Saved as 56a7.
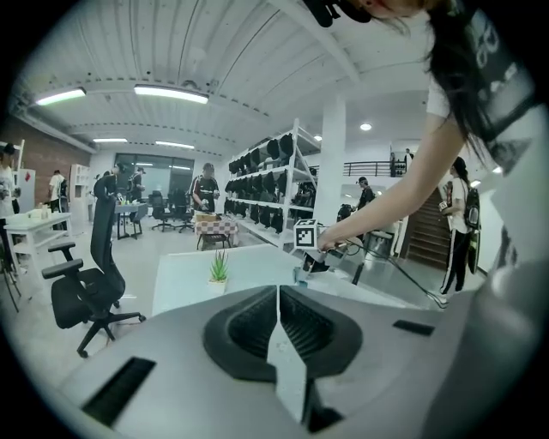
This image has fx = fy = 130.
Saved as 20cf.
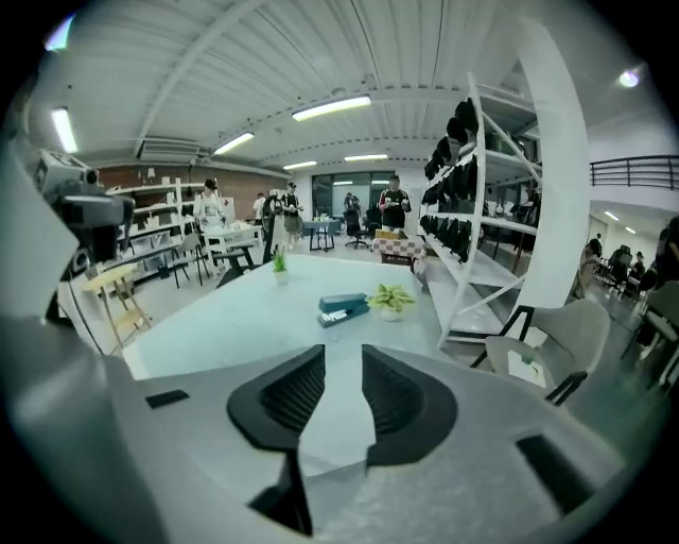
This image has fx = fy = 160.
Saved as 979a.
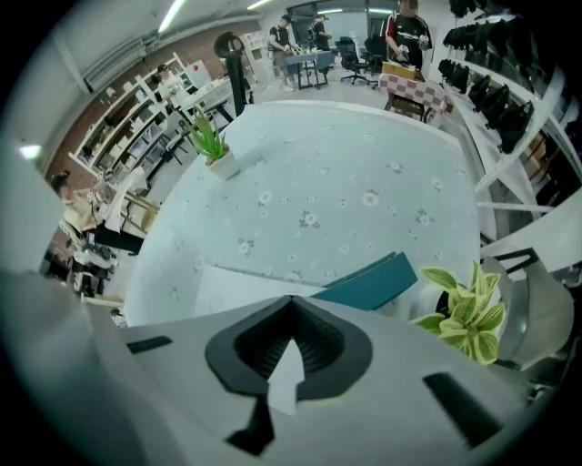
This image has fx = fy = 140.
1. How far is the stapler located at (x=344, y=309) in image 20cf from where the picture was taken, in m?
0.35 metres
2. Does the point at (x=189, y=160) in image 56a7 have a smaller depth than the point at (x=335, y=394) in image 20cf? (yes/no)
No
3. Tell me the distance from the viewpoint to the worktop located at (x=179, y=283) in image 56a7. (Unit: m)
0.34 metres
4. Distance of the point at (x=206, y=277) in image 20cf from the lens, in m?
2.31 metres
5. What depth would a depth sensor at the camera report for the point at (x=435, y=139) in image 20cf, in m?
2.90 metres
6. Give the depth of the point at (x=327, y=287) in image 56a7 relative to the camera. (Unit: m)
0.44 metres
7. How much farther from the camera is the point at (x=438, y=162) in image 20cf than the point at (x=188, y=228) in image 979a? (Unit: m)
1.32 metres
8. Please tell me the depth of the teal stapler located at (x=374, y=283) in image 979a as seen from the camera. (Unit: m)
0.10 metres
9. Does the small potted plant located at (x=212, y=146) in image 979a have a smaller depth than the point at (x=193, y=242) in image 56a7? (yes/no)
Yes
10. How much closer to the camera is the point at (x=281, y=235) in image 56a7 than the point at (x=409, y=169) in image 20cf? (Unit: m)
3.23 metres
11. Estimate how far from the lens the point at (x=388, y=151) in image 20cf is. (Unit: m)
4.09 metres
